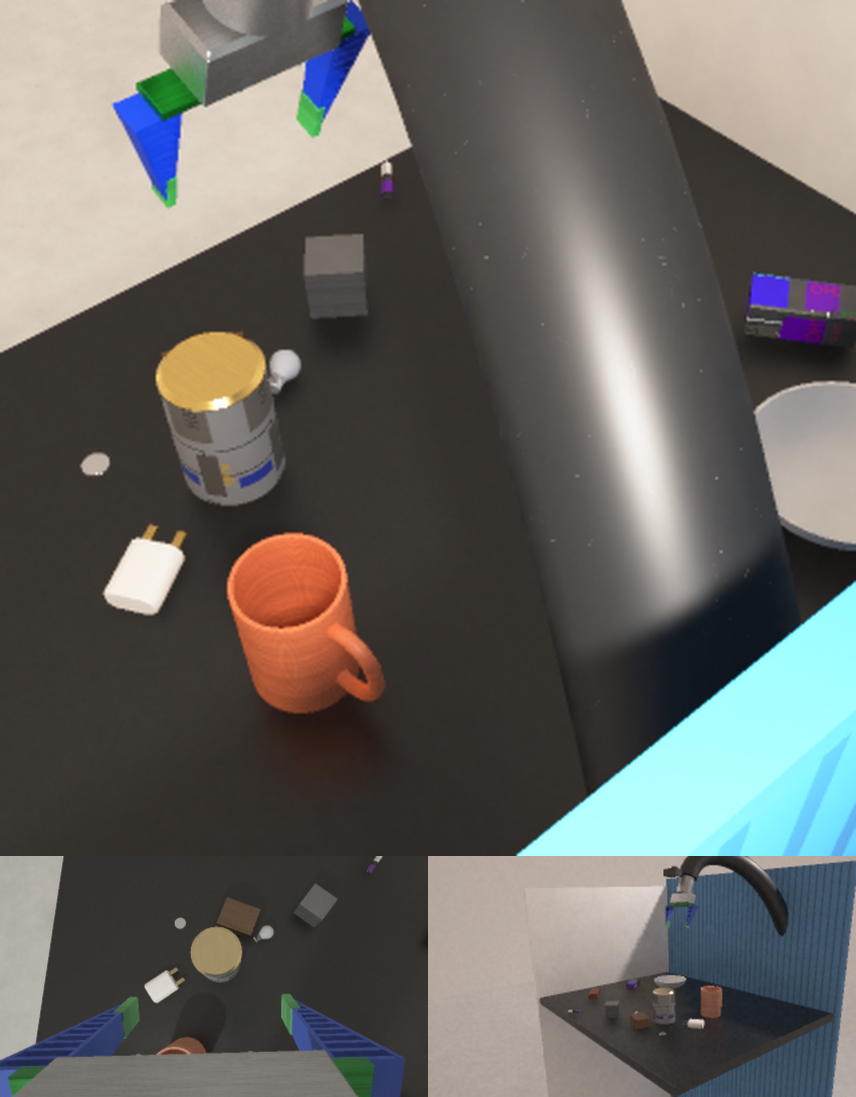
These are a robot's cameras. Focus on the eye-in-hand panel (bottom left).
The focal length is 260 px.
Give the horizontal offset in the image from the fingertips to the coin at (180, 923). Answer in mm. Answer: left 76 mm
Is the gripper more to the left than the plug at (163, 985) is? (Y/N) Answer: N
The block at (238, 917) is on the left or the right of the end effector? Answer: right
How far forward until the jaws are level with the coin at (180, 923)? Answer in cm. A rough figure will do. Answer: around 34 cm
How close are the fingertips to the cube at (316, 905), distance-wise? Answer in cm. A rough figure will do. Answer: around 35 cm
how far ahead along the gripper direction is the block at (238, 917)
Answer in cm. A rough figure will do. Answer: around 31 cm
